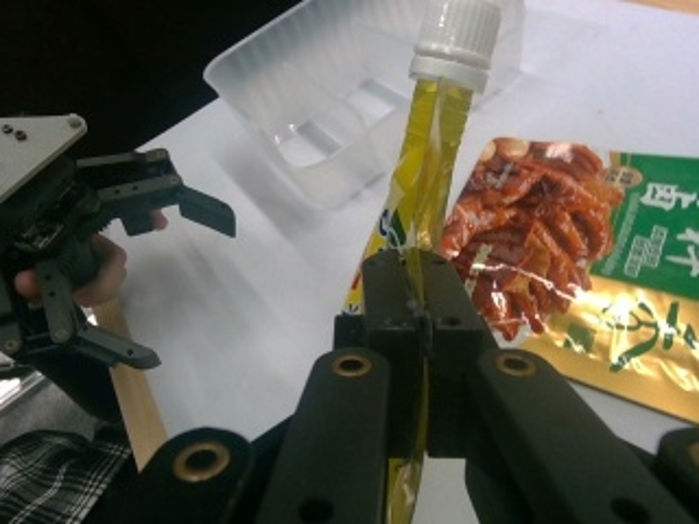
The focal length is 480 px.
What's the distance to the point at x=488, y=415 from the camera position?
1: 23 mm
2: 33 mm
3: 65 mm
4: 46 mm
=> 3: 65 mm
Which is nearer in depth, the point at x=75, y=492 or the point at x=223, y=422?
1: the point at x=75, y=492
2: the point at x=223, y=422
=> 2: the point at x=223, y=422
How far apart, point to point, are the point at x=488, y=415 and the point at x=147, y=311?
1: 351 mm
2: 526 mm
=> 1: 351 mm
